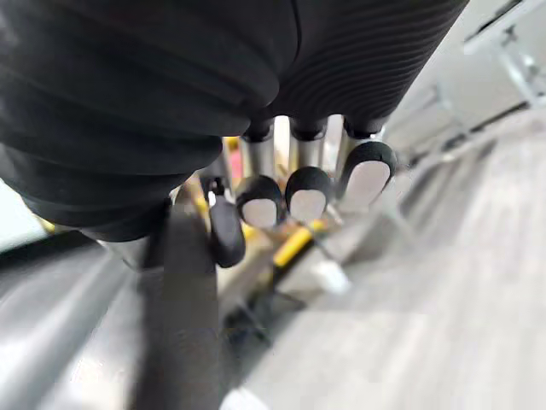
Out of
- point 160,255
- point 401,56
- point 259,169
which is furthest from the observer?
point 259,169

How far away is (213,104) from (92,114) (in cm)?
2.4

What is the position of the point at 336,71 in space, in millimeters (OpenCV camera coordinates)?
(19, -39, 70)

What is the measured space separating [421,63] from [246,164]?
76mm

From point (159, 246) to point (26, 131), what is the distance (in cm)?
5.0

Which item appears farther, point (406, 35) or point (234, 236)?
point (234, 236)

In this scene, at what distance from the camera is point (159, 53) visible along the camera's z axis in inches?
1.79

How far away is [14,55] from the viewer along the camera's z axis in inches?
1.62

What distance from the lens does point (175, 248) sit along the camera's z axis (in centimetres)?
9.3

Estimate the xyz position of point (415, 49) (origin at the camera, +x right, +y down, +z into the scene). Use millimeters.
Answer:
(35, -40, 61)

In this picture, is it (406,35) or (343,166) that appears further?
(343,166)

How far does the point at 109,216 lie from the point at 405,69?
0.296ft

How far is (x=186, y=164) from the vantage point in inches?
2.68

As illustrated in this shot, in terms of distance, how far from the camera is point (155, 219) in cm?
9.0

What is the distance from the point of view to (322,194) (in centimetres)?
12.1

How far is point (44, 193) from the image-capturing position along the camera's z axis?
0.195 feet

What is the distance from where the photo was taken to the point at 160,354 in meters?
0.088

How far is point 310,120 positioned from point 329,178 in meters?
0.043

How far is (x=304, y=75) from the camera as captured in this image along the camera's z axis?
0.235 feet

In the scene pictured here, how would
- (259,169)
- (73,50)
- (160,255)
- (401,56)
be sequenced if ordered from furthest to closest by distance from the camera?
1. (259,169)
2. (160,255)
3. (401,56)
4. (73,50)

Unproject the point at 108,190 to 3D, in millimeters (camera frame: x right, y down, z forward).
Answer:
(-40, -6, 65)

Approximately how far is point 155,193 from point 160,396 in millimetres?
65

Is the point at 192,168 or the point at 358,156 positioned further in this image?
the point at 358,156
